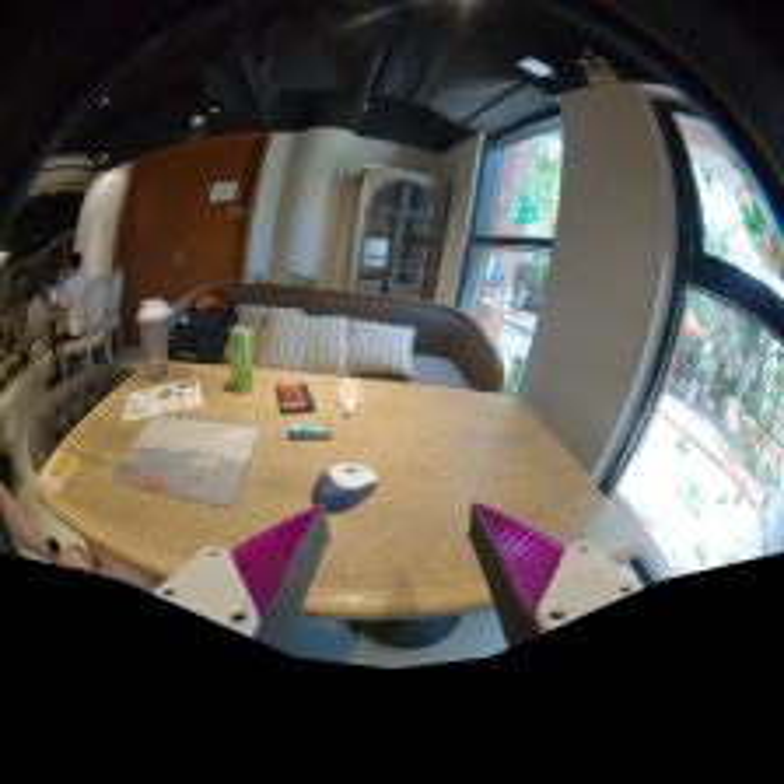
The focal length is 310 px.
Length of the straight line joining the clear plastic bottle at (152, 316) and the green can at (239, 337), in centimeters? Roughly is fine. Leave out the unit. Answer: 28
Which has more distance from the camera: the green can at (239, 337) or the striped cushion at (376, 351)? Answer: striped cushion
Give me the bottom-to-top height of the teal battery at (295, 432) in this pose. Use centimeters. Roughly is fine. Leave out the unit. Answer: 2
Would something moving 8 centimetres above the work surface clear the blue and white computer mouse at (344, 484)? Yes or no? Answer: Yes.
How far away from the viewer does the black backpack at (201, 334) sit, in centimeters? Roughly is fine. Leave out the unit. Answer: 133
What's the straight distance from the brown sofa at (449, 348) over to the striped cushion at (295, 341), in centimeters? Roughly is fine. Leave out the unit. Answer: 85
